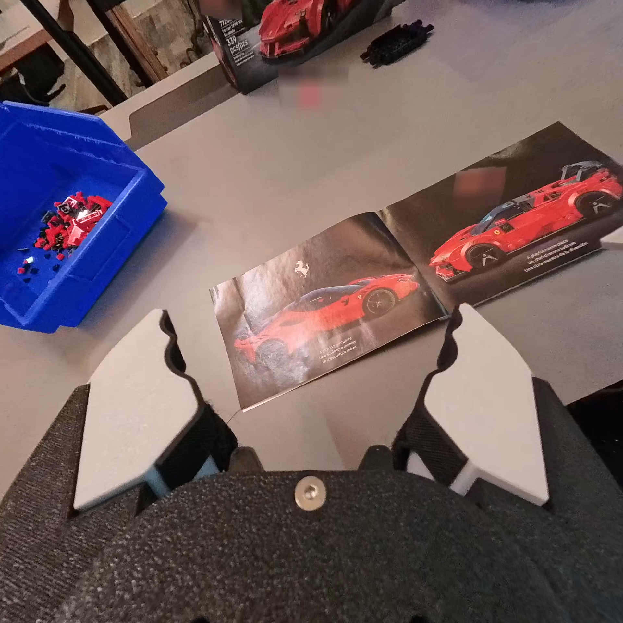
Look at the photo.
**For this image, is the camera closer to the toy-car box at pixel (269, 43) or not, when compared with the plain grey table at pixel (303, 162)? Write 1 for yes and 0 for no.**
0

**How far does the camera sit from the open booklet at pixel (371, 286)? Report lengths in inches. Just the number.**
9

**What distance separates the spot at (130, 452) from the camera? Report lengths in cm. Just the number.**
6

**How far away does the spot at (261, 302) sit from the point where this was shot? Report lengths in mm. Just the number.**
256

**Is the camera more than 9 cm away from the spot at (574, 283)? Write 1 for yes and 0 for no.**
1

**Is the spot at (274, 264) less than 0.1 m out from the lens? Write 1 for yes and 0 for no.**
0

